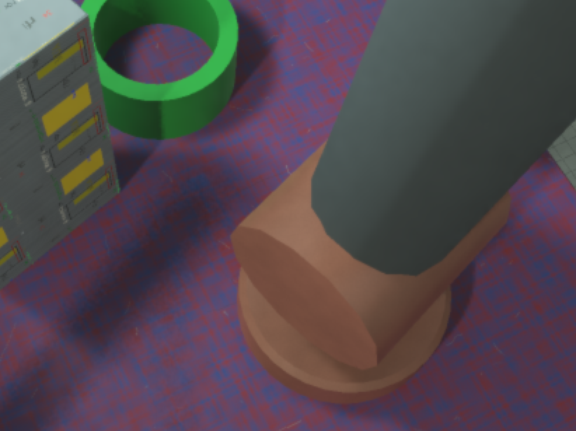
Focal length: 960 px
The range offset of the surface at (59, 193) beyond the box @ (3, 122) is 10 centimeters.
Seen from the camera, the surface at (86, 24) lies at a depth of 42 centimeters.
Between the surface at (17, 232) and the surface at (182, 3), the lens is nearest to the surface at (17, 232).
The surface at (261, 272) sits 46 centimeters from the camera.
